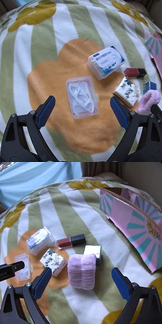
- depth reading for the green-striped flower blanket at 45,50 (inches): 6.7
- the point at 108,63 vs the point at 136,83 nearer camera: point at 108,63
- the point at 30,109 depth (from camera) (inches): 5.2
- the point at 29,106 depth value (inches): 5.3
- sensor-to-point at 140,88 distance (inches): 7.0
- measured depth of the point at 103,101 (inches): 6.5
